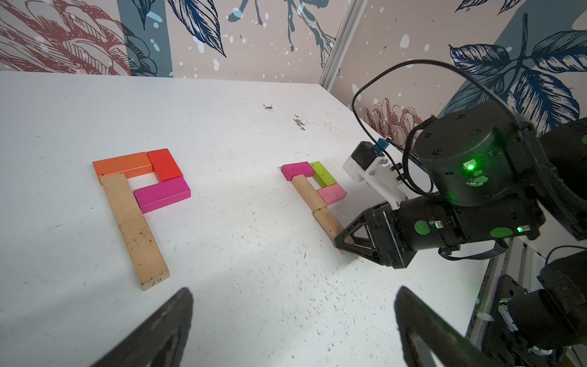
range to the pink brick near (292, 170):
39.0 cm
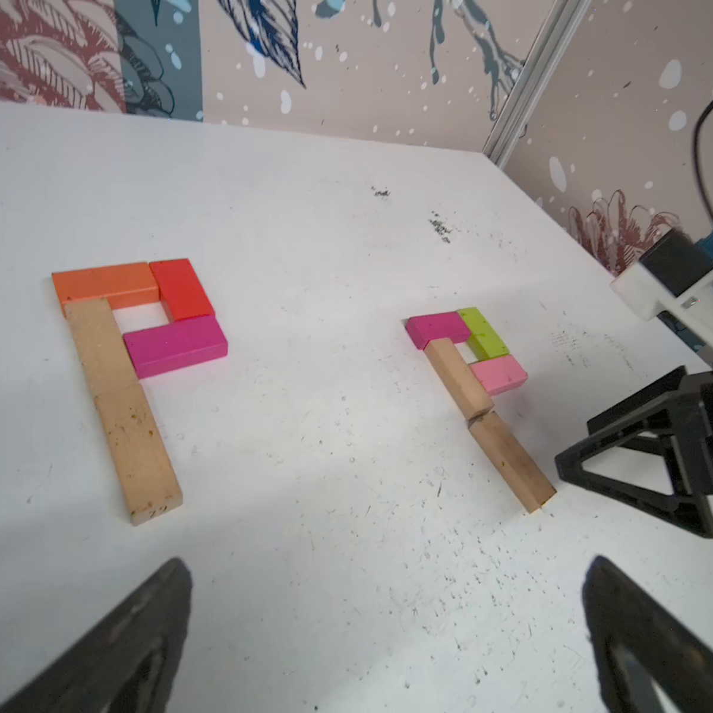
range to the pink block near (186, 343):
27.9 cm
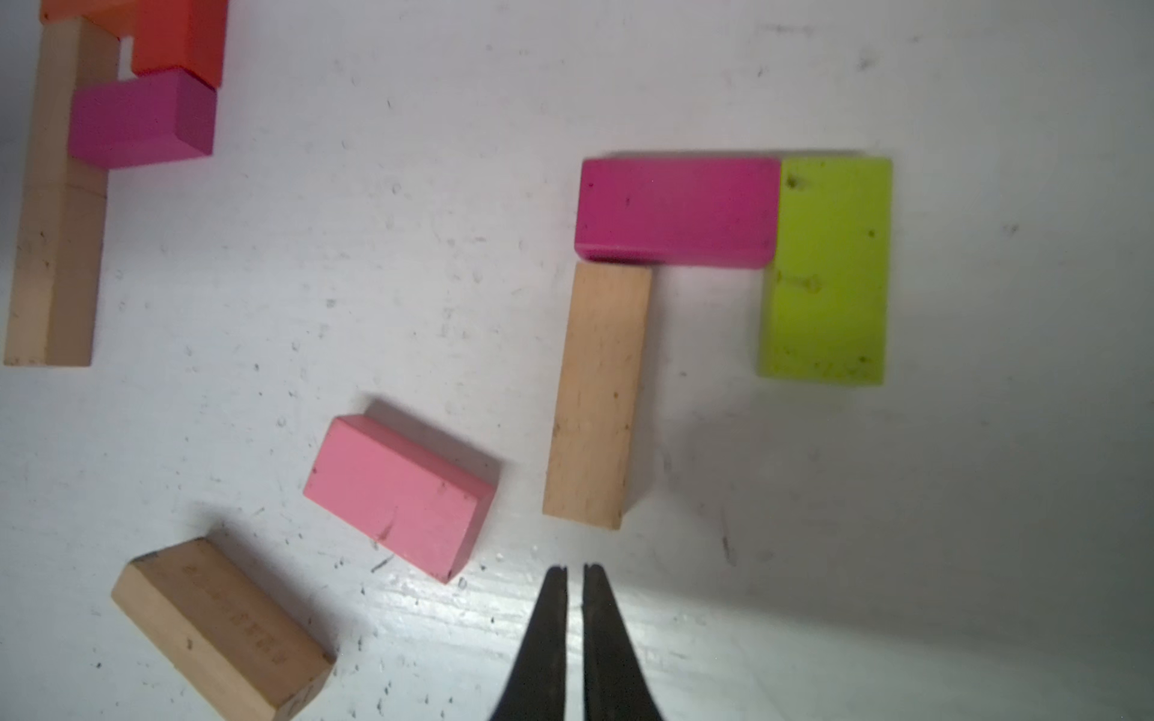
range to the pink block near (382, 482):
13.6 cm
